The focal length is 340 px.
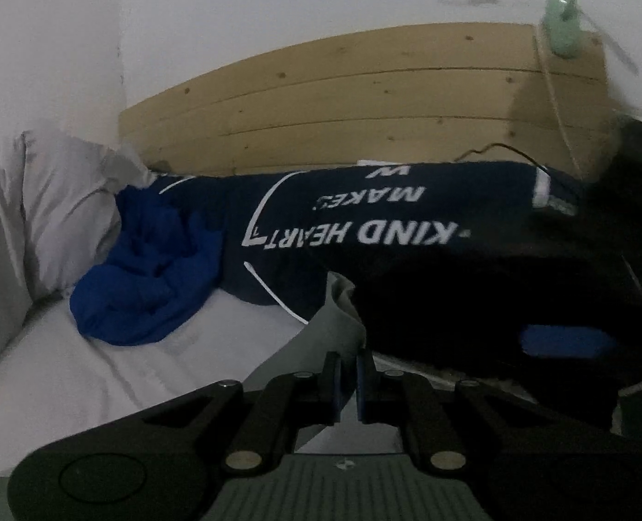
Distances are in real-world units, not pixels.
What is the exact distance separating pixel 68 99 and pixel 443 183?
119.6 centimetres

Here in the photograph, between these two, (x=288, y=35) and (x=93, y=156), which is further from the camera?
(x=288, y=35)

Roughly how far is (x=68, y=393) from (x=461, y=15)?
83.3cm

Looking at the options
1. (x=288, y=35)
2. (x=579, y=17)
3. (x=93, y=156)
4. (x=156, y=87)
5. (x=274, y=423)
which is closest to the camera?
(x=274, y=423)

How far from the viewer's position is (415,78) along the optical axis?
21.71 inches

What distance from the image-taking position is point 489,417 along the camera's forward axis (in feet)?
0.22

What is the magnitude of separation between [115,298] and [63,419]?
0.21 m

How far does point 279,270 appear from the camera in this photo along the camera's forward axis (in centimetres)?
45.3

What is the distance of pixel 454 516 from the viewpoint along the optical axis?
40 millimetres

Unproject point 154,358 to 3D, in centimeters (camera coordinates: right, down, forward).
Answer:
(-18.7, 10.8, 34.7)

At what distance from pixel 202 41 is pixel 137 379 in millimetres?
912

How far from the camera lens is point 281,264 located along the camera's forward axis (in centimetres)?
45.4

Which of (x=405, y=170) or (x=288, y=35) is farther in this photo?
(x=288, y=35)

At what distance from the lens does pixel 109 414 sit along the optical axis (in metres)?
0.27

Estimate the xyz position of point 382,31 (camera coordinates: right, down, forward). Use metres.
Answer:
(0.108, -0.433, 0.545)

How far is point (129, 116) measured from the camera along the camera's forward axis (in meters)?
1.00

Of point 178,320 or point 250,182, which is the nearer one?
point 178,320

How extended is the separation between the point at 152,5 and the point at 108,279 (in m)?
1.02

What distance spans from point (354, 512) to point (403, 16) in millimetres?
732

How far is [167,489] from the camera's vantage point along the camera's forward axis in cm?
4.6

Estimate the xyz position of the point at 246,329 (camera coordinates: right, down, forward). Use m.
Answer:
(-0.083, 0.076, 0.373)

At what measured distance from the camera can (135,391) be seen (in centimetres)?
30.1

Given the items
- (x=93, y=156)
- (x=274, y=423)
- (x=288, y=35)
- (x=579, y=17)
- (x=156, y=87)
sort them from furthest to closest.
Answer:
(x=156, y=87)
(x=288, y=35)
(x=93, y=156)
(x=579, y=17)
(x=274, y=423)
